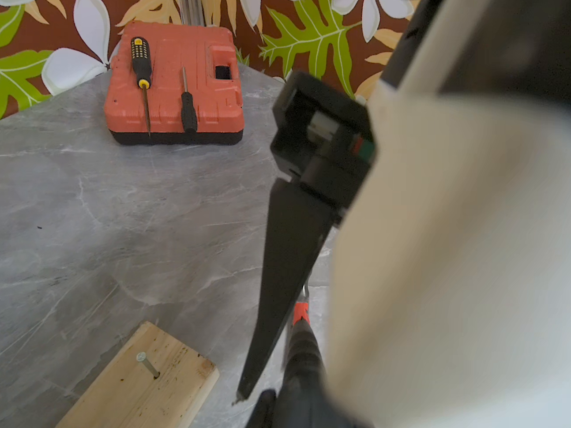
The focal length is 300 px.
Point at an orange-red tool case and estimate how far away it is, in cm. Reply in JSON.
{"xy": [197, 48], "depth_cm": 52.0}
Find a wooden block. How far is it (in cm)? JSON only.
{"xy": [141, 410], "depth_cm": 24.0}
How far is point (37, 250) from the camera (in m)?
0.340
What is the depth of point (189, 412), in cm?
25.7
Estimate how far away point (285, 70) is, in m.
0.669
